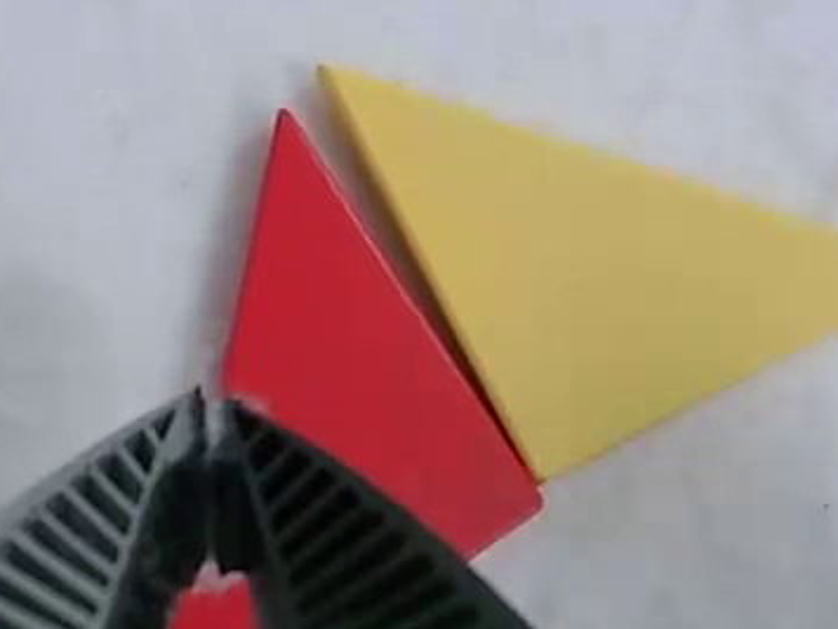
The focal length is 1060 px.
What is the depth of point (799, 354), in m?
0.16
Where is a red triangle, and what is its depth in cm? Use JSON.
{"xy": [333, 352], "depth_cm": 15.0}
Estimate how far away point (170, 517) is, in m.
0.11
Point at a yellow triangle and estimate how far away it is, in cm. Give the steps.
Position in the image: (610, 288)
Endpoints: (534, 466), (632, 164)
Size in the image = √((632 − 534)² + (466 − 164)²) = 318 px
Actual size ≈ 4.5 cm
Distance from the camera = focal length × actual size / size in the image = 1060 × 4.5 / 318 = 15.0 cm
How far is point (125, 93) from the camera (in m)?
0.16
